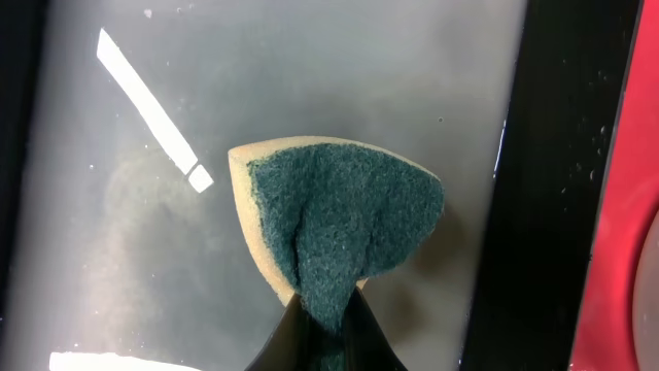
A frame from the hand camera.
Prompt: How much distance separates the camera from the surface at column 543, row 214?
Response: 105 mm.

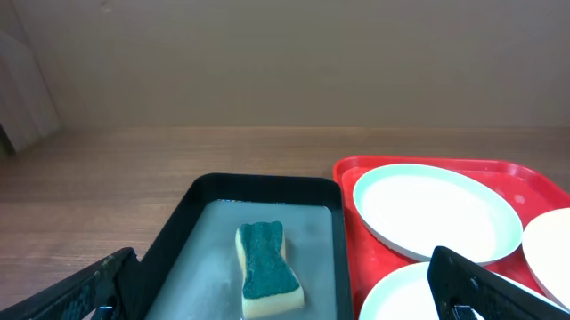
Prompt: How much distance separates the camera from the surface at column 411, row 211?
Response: 370 mm.

